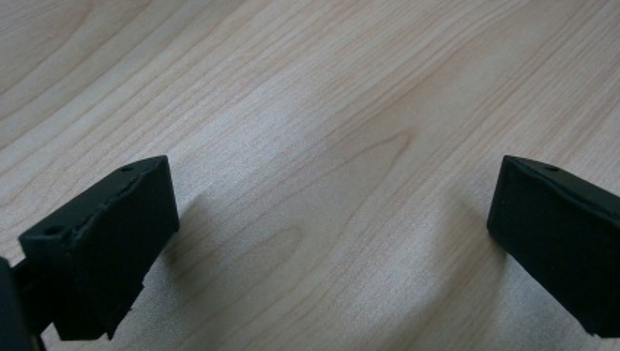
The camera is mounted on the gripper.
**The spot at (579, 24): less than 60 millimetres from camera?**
Nope.

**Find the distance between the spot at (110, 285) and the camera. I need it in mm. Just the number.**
59

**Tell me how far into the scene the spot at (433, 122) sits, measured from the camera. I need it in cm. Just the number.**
11.1

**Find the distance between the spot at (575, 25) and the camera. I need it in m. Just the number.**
0.128

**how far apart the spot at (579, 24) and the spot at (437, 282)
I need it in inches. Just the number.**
4.9

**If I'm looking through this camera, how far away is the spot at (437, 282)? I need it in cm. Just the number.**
9.1

